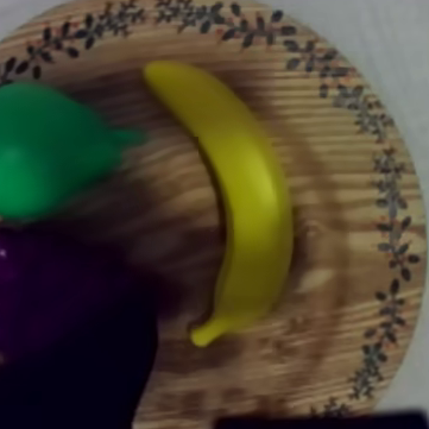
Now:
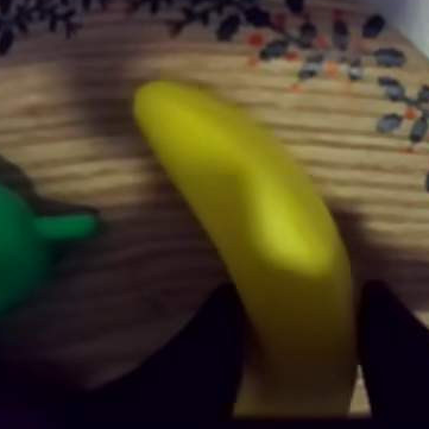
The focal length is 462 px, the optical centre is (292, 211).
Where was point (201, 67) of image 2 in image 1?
[193, 47]
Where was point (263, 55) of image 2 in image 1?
[223, 37]
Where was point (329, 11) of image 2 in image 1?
[253, 12]
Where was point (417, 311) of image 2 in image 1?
[334, 174]
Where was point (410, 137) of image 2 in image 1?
[306, 69]
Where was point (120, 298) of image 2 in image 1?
[156, 182]
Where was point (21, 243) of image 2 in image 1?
[106, 135]
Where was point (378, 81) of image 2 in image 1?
[284, 43]
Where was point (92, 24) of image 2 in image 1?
[137, 30]
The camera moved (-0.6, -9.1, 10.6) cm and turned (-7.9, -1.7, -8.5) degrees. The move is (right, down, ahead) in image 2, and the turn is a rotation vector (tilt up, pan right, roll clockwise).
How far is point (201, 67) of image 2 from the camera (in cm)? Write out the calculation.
In image 1: (193, 47)
Lens distortion: too large to triangulate
Estimated depth ≈ 12.3 cm
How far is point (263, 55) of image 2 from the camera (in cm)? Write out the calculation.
In image 1: (223, 37)
Lens distortion: too large to triangulate
Estimated depth ≈ 12.4 cm
